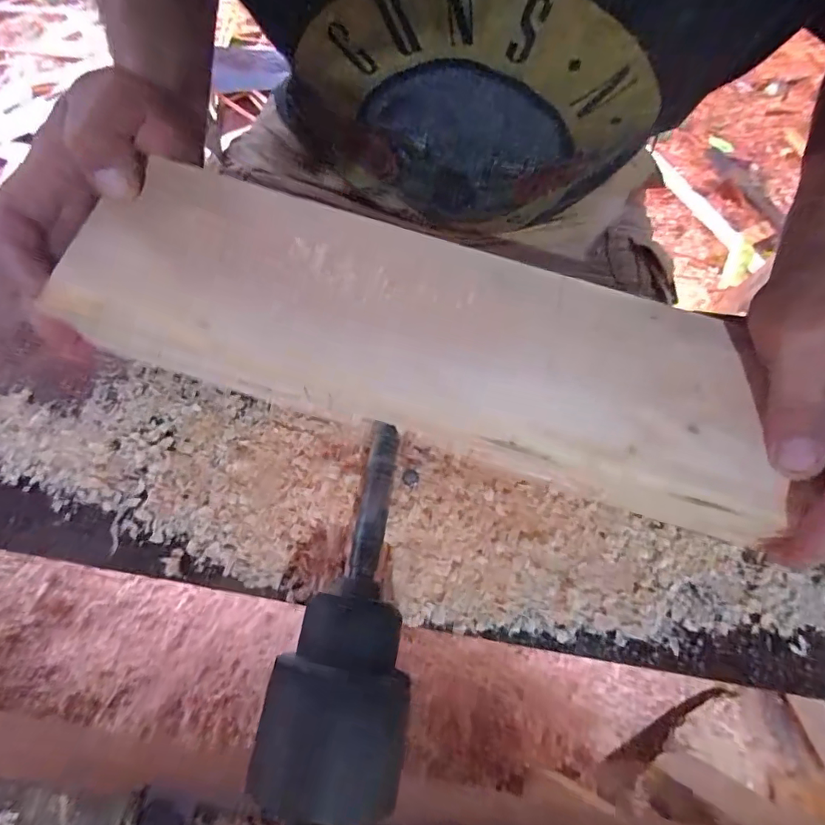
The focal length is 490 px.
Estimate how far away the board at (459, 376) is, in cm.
26.5
